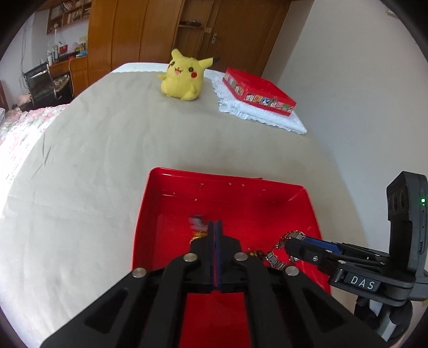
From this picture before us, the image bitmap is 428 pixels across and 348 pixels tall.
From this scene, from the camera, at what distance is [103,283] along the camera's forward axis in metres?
0.15

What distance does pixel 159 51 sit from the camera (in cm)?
129.9

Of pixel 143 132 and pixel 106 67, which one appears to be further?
pixel 106 67

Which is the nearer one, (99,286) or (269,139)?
(99,286)

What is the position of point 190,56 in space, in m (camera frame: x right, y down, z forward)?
(-0.299, -1.594, 1.624)

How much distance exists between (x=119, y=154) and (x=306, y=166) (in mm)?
474

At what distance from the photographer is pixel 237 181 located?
237 millimetres

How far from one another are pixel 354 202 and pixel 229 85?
39.98 inches

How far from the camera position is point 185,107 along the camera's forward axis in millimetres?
438

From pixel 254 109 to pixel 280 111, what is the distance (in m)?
0.16

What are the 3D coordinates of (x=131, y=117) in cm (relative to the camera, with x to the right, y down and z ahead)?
(-21.2, -16.6, 35.7)

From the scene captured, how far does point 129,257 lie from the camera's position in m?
0.18

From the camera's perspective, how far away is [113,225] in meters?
0.20

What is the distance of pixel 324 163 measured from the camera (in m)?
0.47

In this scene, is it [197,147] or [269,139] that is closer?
[197,147]

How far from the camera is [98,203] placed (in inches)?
8.40

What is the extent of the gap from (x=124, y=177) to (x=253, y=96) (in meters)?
0.46

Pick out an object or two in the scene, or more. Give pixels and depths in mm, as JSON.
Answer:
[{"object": "yellow Pikachu plush", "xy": [185, 76], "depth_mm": 381}, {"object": "red tray", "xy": [267, 198], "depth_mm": 277}, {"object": "folded white towel", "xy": [267, 117], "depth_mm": 495}]
